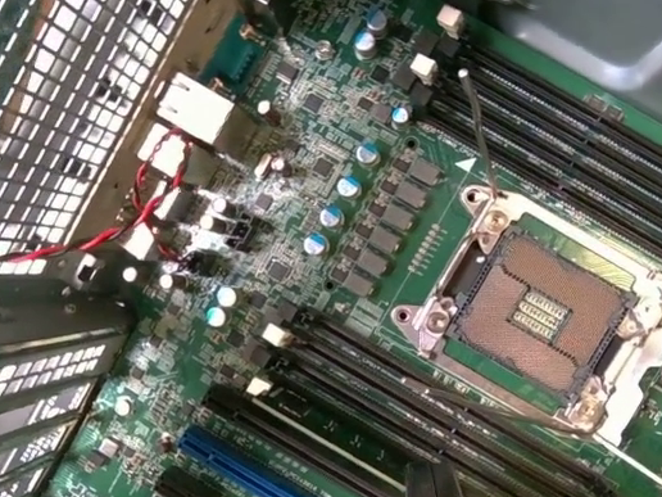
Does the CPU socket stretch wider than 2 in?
yes
